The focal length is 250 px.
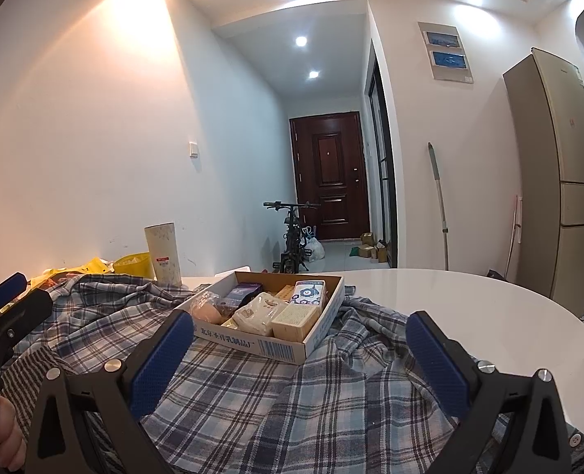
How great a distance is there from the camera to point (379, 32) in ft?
4.020

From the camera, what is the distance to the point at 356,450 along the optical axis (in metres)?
0.147

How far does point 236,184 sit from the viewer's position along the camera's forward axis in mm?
2061

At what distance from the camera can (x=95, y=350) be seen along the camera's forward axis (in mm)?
296

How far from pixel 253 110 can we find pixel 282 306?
102.11 inches

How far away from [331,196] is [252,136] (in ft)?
6.937

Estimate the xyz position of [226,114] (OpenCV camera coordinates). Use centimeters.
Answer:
(-54.2, -99.8, 184.2)

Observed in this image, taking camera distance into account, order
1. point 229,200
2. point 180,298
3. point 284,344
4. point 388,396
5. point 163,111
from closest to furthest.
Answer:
point 388,396
point 284,344
point 180,298
point 163,111
point 229,200

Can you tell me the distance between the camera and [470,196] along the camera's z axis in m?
1.313

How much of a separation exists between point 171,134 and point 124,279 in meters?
1.023

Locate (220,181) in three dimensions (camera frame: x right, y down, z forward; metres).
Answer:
(-0.530, -0.409, 1.785)

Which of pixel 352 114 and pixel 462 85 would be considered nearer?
pixel 462 85

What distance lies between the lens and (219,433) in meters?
0.178

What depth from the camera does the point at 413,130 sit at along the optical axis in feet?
4.378

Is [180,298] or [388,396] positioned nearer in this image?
[388,396]

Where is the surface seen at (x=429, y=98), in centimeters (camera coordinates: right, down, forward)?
(87.5, -89.5, 125.9)

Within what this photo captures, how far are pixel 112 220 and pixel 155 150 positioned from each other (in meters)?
0.447

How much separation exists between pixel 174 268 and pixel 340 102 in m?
4.121

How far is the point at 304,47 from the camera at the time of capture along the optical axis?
2.065 meters

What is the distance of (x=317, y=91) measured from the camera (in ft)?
11.338

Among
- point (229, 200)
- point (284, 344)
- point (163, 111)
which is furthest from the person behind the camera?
point (229, 200)

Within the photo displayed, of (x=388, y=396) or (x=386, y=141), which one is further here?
(x=386, y=141)

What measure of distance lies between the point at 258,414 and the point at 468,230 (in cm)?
165.8
